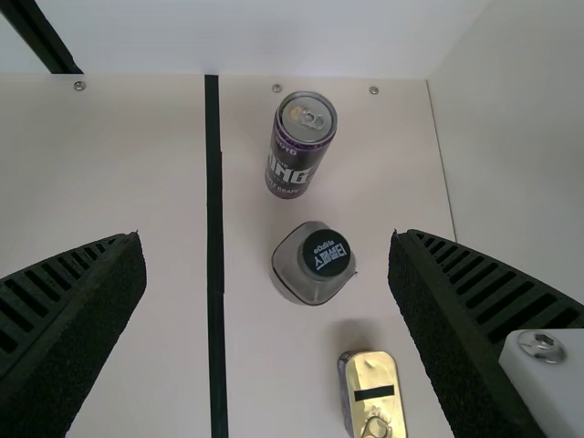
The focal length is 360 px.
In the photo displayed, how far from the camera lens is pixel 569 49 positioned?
308 mm

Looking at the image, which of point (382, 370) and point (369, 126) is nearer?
point (382, 370)

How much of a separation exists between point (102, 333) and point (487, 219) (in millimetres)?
429

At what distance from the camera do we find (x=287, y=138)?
12.36 inches

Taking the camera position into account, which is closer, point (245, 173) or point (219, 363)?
point (219, 363)

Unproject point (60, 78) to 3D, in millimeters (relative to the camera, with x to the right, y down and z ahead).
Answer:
(-300, -182, 459)

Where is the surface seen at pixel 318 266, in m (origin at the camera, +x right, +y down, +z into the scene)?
(0.020, 0.037, 0.273)

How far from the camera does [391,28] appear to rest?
16.89 inches

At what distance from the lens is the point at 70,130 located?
443 millimetres

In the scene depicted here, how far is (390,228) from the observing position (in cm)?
46.4

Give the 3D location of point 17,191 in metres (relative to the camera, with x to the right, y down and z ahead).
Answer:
(-0.323, -0.032, 0.416)

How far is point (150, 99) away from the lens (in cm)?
46.7

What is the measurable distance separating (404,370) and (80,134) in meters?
0.488

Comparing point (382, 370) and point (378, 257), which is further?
point (378, 257)

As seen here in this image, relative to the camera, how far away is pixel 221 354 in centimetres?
39.9

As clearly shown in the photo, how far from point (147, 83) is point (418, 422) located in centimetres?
53.7

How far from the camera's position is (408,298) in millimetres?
100

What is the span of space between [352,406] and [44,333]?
1.165 feet

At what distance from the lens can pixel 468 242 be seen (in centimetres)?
45.0

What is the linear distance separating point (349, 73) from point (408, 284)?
468 millimetres

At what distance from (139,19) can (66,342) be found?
41.8 centimetres
